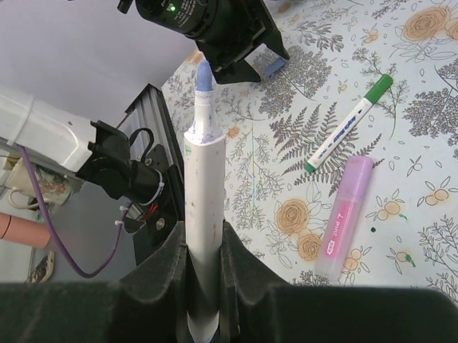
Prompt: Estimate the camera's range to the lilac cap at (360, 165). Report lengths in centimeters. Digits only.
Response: 28.7

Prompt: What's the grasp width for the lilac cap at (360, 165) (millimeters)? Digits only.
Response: 23

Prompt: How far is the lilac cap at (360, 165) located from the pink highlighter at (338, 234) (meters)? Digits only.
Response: 0.067

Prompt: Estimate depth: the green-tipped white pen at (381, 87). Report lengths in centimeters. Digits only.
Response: 31.4

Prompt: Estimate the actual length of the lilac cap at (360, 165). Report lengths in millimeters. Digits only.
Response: 39

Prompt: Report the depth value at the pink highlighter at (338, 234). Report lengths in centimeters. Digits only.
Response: 28.0

